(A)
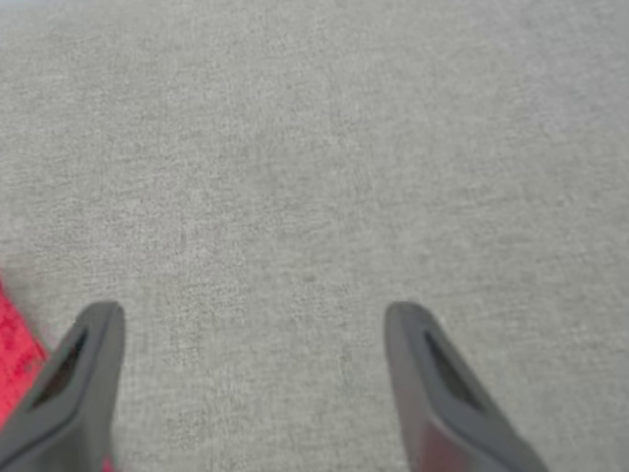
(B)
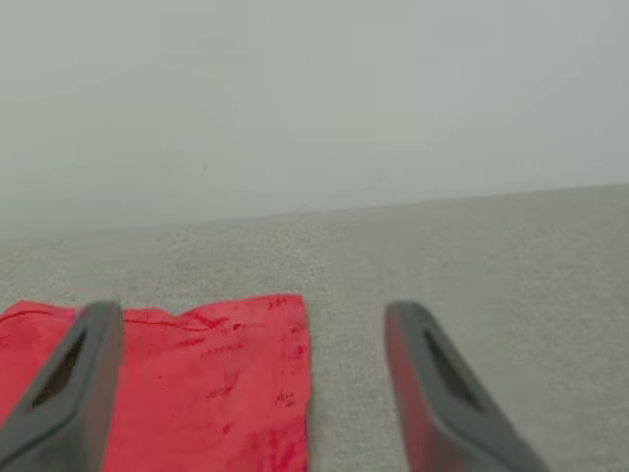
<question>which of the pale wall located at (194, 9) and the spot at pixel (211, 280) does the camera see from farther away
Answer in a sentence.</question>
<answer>It would be the pale wall located at (194, 9).</answer>
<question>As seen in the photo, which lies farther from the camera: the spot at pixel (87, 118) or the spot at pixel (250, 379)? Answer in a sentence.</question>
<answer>My answer is the spot at pixel (87, 118).</answer>
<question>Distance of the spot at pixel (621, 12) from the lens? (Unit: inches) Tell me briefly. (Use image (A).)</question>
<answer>Roughly 12.6 in.</answer>
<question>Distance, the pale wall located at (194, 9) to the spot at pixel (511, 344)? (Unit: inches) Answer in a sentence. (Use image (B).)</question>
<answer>My estimate is 15.6 in.</answer>
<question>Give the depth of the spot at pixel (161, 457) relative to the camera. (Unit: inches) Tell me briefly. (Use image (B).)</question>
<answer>Depth: 10.5 in.</answer>
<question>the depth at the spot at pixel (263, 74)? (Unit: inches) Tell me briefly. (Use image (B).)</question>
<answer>Looks like 23.4 in.</answer>
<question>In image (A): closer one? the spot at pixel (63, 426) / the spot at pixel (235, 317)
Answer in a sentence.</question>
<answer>Pretty sure it's the spot at pixel (63, 426).</answer>
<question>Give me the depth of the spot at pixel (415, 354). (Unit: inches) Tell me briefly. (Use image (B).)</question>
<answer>Approximately 3.6 in.</answer>
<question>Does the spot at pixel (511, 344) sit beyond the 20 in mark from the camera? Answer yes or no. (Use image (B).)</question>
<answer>no</answer>
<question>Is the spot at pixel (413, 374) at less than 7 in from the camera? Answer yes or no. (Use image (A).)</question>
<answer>yes</answer>
